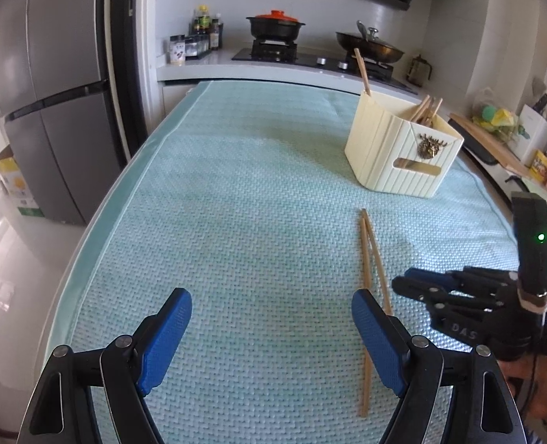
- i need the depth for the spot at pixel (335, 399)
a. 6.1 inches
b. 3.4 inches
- a. 6.1 inches
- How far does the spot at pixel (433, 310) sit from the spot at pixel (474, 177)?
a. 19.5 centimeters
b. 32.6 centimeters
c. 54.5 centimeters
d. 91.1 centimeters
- c. 54.5 centimeters
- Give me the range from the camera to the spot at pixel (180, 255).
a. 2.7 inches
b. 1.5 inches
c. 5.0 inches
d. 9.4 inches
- d. 9.4 inches
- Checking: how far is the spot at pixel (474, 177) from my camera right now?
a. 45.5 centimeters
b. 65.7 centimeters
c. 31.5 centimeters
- a. 45.5 centimeters
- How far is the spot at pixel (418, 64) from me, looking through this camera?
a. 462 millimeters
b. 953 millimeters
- b. 953 millimeters
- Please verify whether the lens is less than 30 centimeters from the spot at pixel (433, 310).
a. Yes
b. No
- a. Yes
